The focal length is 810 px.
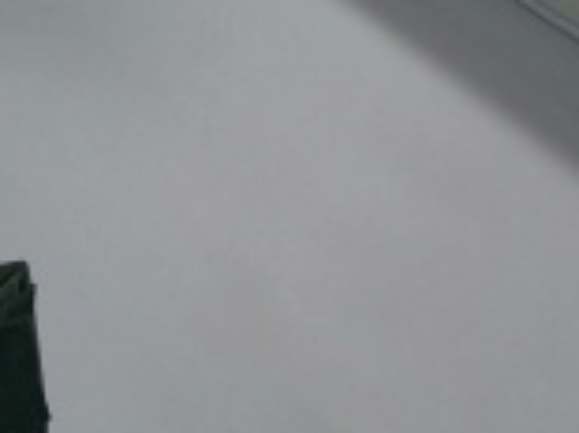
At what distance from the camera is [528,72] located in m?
0.248

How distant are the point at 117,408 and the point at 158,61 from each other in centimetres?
11.7

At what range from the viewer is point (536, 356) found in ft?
0.614

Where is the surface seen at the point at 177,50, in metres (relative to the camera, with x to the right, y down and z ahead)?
(-0.035, -0.052, 0.260)

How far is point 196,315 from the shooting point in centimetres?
19.9

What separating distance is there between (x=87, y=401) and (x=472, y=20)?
168mm

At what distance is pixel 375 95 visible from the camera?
0.244 metres

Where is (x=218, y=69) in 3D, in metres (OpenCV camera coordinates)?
(-0.022, -0.045, 0.254)

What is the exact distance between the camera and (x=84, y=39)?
0.265 meters

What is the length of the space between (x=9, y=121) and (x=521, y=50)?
0.515 ft

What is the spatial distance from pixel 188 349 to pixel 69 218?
0.053 m

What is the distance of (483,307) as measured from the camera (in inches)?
7.73

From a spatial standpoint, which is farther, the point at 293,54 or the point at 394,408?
the point at 293,54

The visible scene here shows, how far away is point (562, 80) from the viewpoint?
0.245 m

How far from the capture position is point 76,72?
0.255 m

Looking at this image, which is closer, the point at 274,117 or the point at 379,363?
the point at 379,363

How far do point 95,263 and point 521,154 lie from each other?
0.393 feet

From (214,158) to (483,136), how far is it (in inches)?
3.03

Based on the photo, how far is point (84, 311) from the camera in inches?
7.93

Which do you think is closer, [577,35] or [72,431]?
[72,431]

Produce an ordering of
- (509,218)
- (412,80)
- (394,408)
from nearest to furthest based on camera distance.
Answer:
(394,408), (509,218), (412,80)

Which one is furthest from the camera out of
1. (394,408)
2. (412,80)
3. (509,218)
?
(412,80)

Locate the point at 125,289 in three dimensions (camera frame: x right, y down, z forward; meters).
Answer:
(-0.041, 0.018, 0.205)
